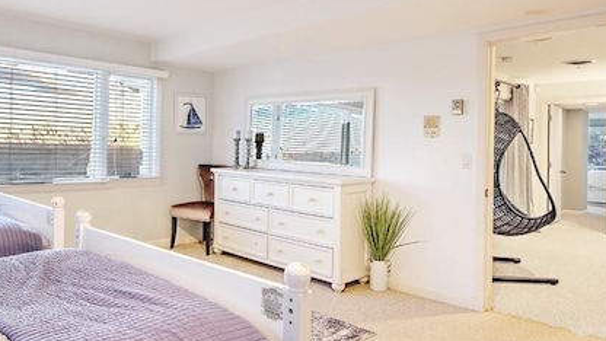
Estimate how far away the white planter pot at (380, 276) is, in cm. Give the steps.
Endpoints: (379, 260), (378, 291)
Real size ≈ 25.1 cm
Apparent size = √((379 − 378)² + (291 − 260)²) = 31 px
Focal length ≈ 460 px
Depth = focal length × real size / apparent size = 460 × 25.1 / 31 = 372.5 cm
